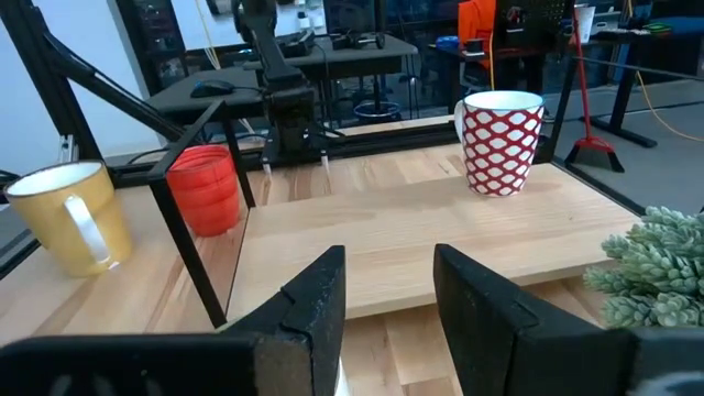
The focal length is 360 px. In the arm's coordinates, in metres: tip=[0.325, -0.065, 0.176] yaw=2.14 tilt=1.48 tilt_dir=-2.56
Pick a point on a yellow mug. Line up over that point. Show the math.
Yellow mug: pixel (62, 198)
Spot straight below the gripper: below the image
Offset right in the image ~ -0.327 m
Offset up in the image ~ 0.241 m
Image right, in the arm's axes = (cos(yaw), sin(yaw)) = (cos(2.14), sin(2.14)) = (-0.539, 0.842)
Image up, in the arm's axes = (-sin(yaw), cos(yaw)) = (-0.842, -0.539)
Move = offset right * image right + offset up * image up = -0.327 * (-0.539, 0.842) + 0.241 * (-0.842, -0.539) = (-0.027, -0.405) m
Goal = tip + move = (0.325, -0.065) + (-0.027, -0.405) = (0.298, -0.470) m
Length of the move = sqrt((-0.027)**2 + (-0.405)**2) = 0.406 m
Lined up already (within 0.02 m)? 0.406 >= 0.02, so no
